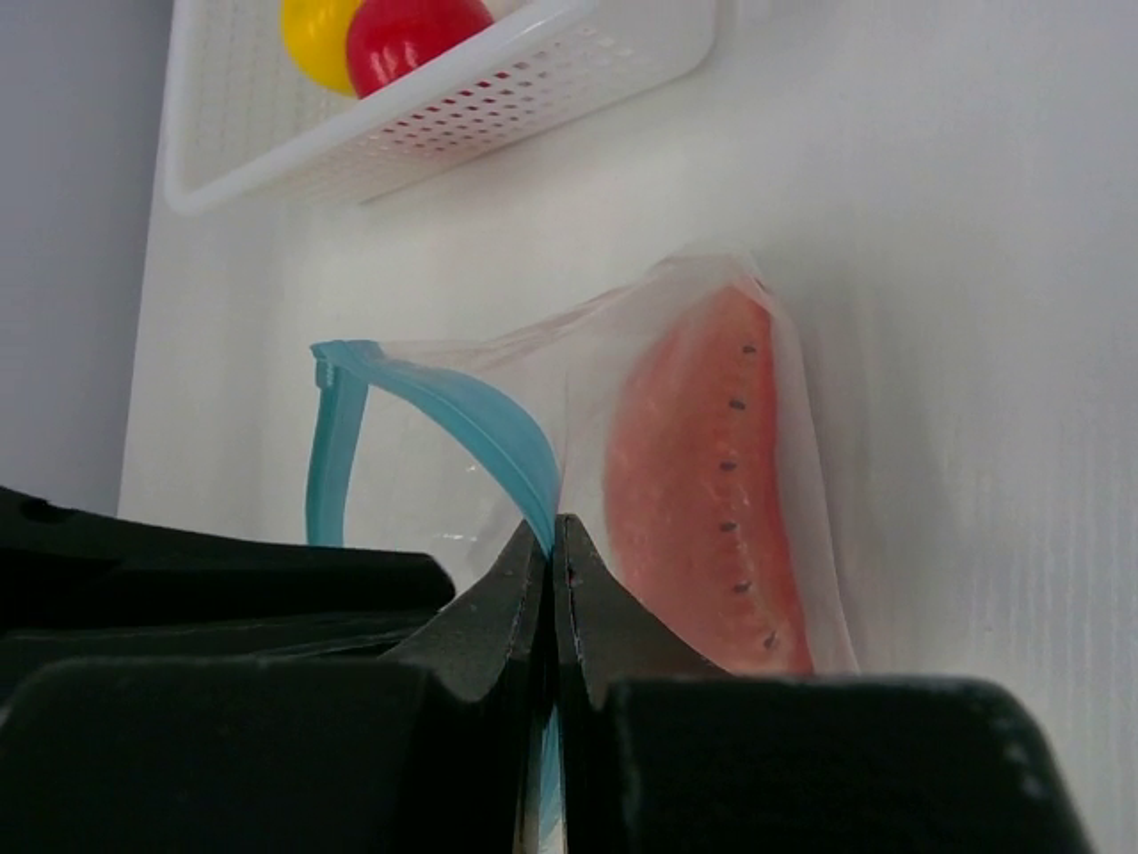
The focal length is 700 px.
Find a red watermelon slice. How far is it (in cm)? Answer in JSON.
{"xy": [694, 515], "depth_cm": 25.1}
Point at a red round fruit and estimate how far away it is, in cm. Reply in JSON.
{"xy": [397, 36], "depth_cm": 32.8}
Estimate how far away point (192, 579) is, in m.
0.133
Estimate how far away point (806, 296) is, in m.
0.267
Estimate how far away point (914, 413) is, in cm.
23.8
